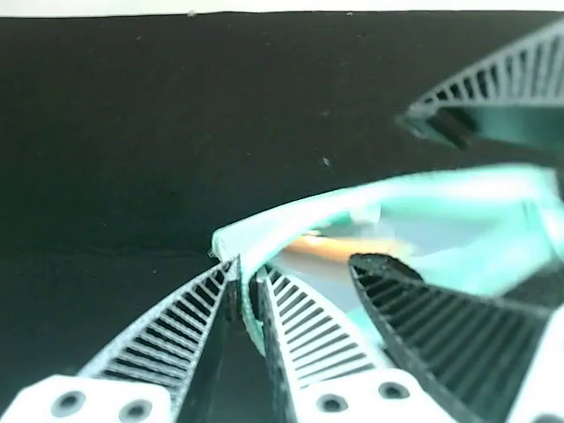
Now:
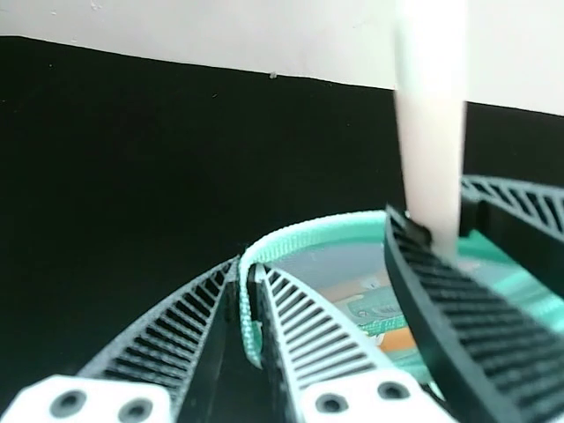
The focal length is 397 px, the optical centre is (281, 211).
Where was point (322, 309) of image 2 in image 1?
on the gripper
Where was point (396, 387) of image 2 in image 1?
on the gripper
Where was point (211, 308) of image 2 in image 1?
on the gripper
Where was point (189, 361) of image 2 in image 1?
on the gripper
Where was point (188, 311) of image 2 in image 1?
on the gripper
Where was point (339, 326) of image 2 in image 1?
on the gripper
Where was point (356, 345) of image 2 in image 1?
on the gripper
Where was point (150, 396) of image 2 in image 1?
on the gripper
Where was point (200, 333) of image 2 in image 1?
on the gripper
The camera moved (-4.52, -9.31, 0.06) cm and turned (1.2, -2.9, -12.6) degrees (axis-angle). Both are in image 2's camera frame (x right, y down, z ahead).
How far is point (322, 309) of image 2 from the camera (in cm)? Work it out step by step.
In image 1: it moves with the camera, so can't triangulate
Depth ~ 10.5 cm
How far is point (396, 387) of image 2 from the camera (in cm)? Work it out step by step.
In image 1: it moves with the camera, so can't triangulate
Depth ~ 7.6 cm
